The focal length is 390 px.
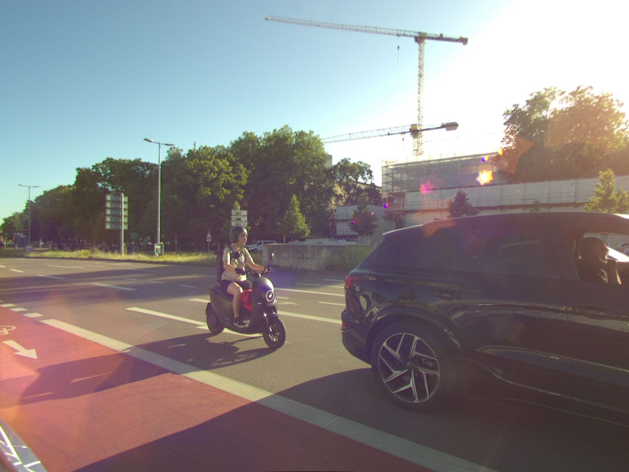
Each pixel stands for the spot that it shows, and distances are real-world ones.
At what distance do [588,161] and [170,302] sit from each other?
6051 centimetres

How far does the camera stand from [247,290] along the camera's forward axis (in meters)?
5.86

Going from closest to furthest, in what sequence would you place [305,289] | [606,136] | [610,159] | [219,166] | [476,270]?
[476,270] < [305,289] < [606,136] < [610,159] < [219,166]

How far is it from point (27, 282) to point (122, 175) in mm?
64852

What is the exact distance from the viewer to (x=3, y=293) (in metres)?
11.6

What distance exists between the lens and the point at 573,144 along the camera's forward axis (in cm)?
5054

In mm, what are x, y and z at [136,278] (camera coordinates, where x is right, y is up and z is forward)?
(-7343, -1687, 16104)

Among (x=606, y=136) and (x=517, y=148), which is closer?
(x=606, y=136)

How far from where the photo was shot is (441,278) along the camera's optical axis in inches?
121

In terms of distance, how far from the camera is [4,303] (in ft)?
31.6

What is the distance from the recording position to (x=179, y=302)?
31.2ft

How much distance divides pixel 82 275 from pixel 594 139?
5397 centimetres

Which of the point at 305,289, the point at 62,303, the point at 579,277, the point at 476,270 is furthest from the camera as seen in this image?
the point at 305,289

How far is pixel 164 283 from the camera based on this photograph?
13983 millimetres

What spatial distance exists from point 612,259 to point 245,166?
7040 cm

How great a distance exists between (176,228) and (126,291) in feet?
190

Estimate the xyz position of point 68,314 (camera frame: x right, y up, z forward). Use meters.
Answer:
(-5.07, -1.57, 8.03)

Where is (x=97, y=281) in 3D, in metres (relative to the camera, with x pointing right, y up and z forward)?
(-8.30, -1.69, 14.92)

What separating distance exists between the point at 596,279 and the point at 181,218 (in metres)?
61.9

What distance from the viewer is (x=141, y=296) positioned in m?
10.7

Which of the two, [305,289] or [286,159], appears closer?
[305,289]

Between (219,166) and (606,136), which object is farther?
(219,166)

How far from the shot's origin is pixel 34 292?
38.3ft
